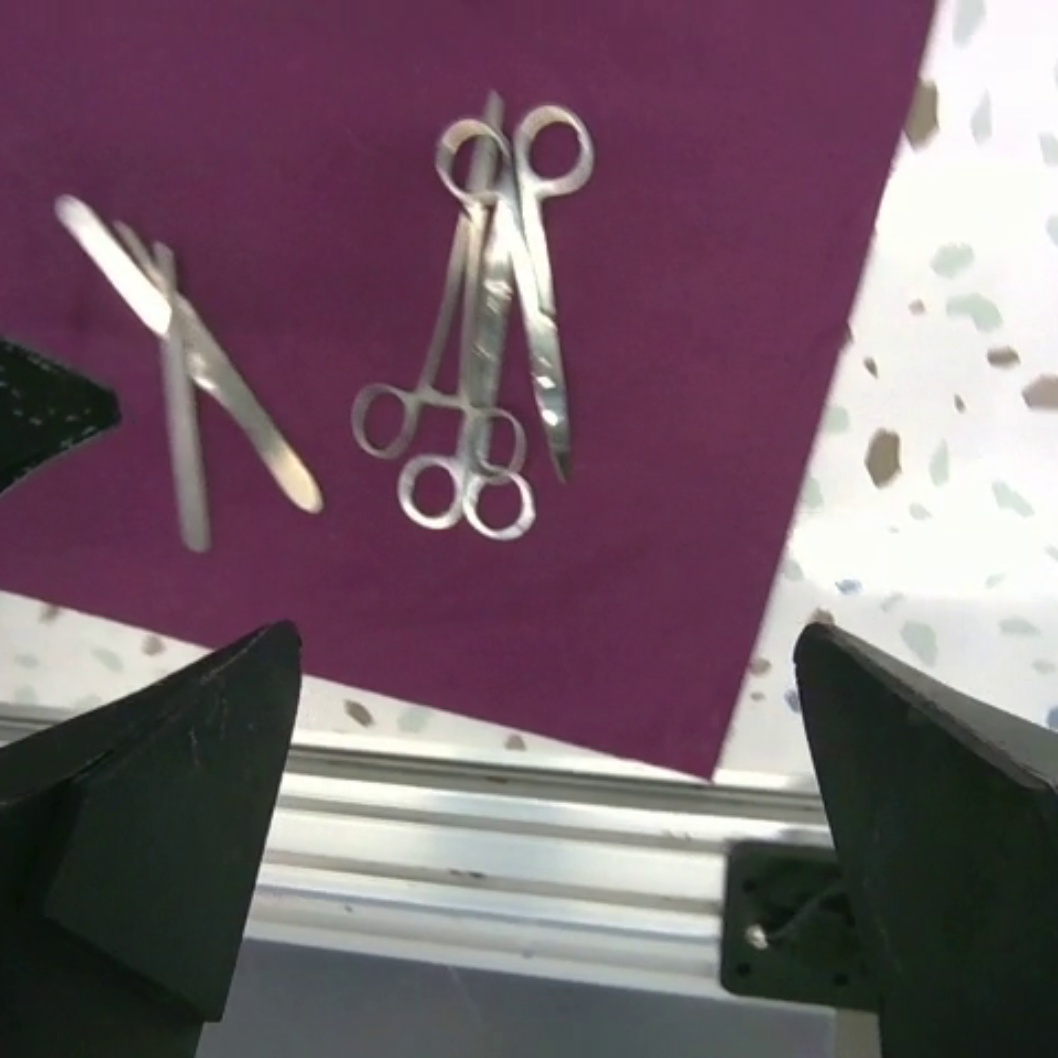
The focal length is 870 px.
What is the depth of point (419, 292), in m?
0.34
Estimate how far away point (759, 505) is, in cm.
33.2
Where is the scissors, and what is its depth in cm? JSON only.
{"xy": [472, 472], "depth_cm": 34.6}
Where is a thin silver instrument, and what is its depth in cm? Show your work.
Pixel: (124, 263)
Endpoints: (72, 196), (323, 503)
Size in the image = √((323 − 72)² + (503 − 196)²) = 397 px
Real size ≈ 16.0 cm
Distance from the camera = focal length × real size ÷ size in the image = 870 × 16.0 ÷ 397 = 35.1 cm
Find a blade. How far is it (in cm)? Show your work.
Pixel: (84, 225)
Endpoints: (60, 197), (168, 327)
Size in the image = √((168 − 60)² + (327 − 197)²) = 169 px
Real size ≈ 6.8 cm
Distance from the camera = focal length × real size ÷ size in the image = 870 × 6.8 ÷ 169 = 35.0 cm
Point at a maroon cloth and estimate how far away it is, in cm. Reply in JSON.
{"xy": [256, 133], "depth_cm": 33.1}
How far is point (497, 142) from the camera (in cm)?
31.6
